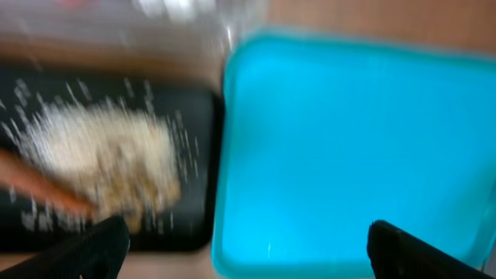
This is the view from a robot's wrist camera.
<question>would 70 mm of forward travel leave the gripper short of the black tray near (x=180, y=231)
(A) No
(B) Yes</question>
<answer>B</answer>
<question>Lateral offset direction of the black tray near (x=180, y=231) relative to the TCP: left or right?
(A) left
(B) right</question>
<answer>A</answer>
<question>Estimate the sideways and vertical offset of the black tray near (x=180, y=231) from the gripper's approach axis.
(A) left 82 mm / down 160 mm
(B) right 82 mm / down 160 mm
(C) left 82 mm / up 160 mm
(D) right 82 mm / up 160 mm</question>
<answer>A</answer>
